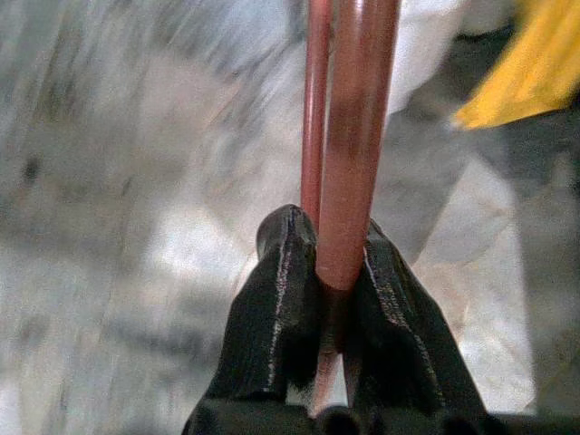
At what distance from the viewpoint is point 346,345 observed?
0.240 ft

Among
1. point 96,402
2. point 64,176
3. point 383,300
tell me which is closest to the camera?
point 383,300

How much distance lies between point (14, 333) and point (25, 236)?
22.1 centimetres

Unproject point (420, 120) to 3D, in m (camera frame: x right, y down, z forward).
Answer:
(0.325, -0.230, 0.912)

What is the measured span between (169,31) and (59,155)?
489 millimetres

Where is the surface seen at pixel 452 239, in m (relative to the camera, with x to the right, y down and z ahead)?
(0.354, 0.057, 0.795)

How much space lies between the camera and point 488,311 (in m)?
0.732

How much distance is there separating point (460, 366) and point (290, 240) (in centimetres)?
3.7

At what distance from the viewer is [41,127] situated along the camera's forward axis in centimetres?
97.1

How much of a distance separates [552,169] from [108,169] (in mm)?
1061

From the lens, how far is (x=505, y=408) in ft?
2.174

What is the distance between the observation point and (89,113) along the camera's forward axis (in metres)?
0.978

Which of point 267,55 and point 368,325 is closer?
point 368,325

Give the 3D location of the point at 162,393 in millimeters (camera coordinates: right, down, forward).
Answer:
(-240, 342, 695)

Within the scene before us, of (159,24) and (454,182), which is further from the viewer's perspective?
(159,24)

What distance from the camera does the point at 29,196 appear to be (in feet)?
2.922

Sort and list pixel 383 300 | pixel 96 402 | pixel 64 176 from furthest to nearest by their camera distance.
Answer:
pixel 64 176 > pixel 96 402 > pixel 383 300

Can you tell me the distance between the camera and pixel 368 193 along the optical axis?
6.2 centimetres

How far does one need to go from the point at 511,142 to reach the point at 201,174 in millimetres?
748

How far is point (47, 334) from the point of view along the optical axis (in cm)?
75.4

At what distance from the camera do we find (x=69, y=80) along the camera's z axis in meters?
1.036

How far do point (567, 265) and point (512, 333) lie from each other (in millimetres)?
208

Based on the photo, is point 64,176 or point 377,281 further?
point 64,176
